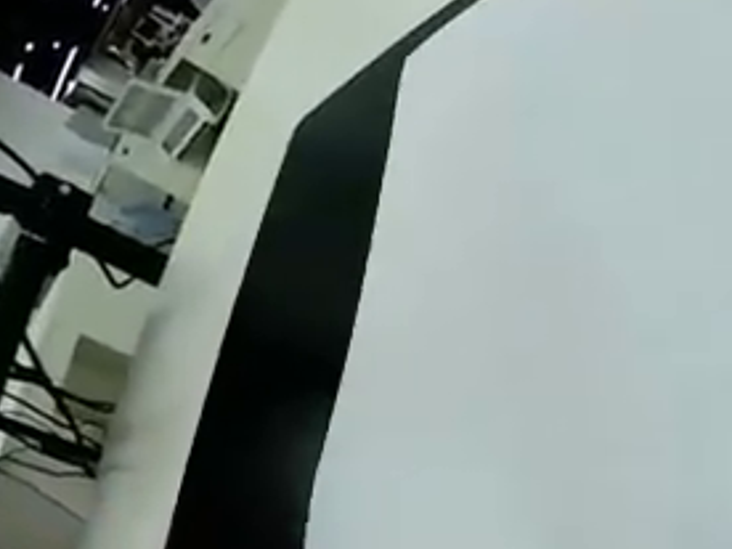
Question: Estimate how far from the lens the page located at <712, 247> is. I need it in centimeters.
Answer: 8.7 centimeters.

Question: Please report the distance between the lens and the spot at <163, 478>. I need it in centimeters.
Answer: That's 24.3 centimeters.

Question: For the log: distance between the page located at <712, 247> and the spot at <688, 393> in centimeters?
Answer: The distance is about 2.7 centimeters.

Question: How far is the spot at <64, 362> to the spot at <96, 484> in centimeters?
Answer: Straight line: 148.1 centimeters.

